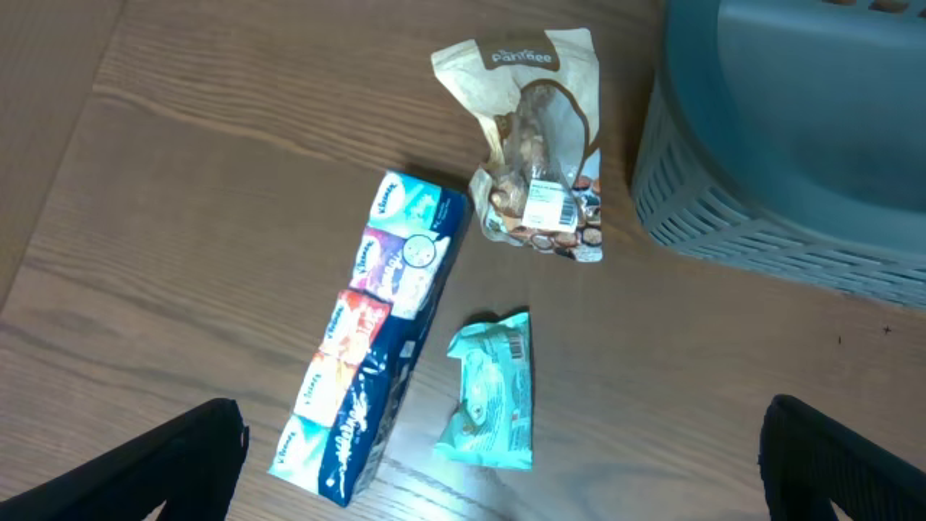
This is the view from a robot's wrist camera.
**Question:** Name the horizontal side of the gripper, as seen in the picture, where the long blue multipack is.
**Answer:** Left.

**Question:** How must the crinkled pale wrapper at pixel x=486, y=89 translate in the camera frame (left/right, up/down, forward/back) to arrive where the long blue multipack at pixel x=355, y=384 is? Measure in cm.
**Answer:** Left: 10.5 centimeters, then down: 24.5 centimeters, then back: 3.9 centimeters.

